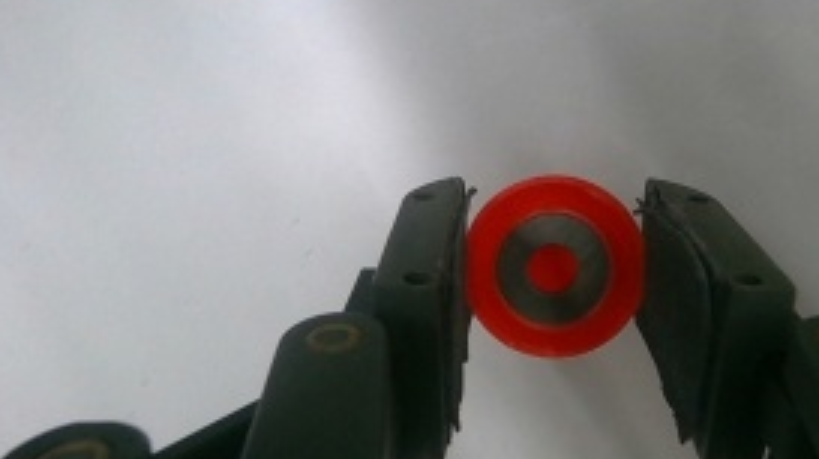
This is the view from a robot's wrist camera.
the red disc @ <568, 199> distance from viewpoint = 0.087 m
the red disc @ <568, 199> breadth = 0.024 m
